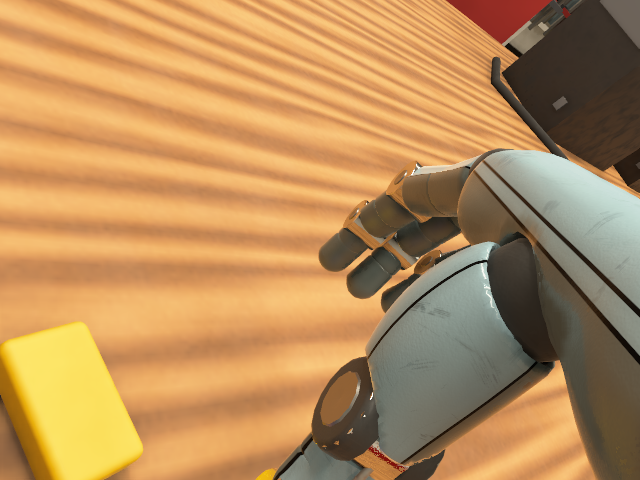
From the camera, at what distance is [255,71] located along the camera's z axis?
1.799 feet

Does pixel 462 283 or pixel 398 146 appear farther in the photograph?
pixel 398 146

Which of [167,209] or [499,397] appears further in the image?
[167,209]

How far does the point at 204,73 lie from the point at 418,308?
0.42m

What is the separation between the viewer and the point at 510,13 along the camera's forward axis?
2118mm

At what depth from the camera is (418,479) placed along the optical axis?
0.12 metres

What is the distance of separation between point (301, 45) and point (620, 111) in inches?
42.71

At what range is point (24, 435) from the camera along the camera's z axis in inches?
8.81

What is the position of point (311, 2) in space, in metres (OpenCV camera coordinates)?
(-0.012, -0.334, 0.769)

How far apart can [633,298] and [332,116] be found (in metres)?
0.56

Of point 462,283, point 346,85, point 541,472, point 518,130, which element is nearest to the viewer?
point 462,283

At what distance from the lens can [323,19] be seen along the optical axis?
764 millimetres

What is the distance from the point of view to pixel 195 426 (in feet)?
0.95

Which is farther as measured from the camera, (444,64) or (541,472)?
(444,64)

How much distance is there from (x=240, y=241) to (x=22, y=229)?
0.15 m

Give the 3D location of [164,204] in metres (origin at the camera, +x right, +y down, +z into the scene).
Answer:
(-0.103, -0.024, 0.363)

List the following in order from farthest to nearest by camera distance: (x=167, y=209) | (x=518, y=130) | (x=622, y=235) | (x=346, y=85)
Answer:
1. (x=518, y=130)
2. (x=346, y=85)
3. (x=167, y=209)
4. (x=622, y=235)

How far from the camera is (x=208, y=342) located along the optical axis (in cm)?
32.5

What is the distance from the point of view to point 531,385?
0.351 feet

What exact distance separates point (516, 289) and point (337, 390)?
49 mm

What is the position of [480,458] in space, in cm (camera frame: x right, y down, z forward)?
(13.1, 17.8, 44.5)

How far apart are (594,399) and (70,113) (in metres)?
0.36

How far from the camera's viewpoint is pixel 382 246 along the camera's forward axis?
243 mm
